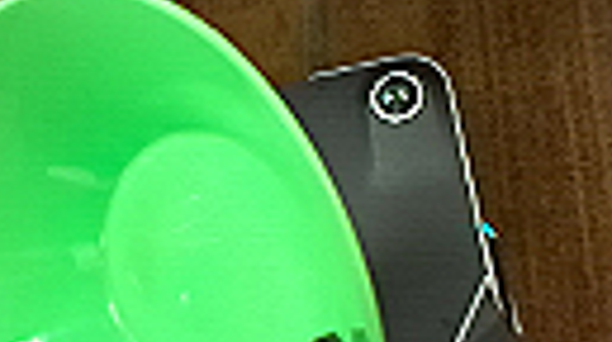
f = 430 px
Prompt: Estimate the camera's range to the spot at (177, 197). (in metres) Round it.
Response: 0.17 metres.

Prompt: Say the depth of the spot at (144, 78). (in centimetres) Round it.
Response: 15 centimetres.

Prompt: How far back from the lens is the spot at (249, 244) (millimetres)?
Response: 161 millimetres.

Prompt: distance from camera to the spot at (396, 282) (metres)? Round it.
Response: 0.44 metres.

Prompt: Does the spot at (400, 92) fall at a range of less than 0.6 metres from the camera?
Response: Yes.

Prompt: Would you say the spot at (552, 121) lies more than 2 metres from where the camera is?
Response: No.

